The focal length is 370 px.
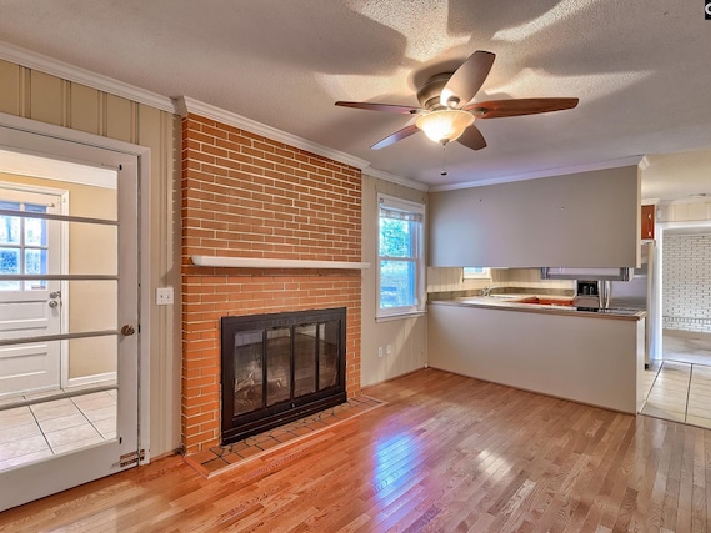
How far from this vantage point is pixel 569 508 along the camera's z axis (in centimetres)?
214

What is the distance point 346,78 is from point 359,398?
9.60 ft

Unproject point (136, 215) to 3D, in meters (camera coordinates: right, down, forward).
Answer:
(-1.42, -0.33, 2.38)

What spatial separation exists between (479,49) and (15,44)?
234 centimetres

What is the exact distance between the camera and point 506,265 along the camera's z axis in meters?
4.41

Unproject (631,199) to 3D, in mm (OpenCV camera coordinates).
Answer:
(2586, -633, 3610)

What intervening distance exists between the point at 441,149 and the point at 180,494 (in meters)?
3.26

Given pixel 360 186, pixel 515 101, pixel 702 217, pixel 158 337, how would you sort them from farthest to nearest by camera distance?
pixel 702 217, pixel 360 186, pixel 158 337, pixel 515 101

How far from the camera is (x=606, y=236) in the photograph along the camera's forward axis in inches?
147

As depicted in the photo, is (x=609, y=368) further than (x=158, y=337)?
Yes

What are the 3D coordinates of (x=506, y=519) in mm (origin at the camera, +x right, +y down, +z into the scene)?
(803, 1354, 2027)

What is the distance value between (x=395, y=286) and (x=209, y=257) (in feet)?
8.56

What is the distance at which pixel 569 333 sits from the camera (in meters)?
3.95

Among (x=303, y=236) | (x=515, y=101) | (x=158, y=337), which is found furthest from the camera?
(x=303, y=236)

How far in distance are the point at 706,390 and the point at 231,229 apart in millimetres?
5351

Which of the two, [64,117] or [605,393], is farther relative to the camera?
[605,393]

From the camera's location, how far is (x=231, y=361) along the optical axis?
2774 millimetres

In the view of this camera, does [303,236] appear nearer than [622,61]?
No

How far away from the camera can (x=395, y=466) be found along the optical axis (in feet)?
8.33

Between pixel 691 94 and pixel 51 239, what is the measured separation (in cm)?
386

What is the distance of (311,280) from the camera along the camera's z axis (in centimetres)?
342

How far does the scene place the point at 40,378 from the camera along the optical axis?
2.02 meters

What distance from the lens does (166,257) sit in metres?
2.51
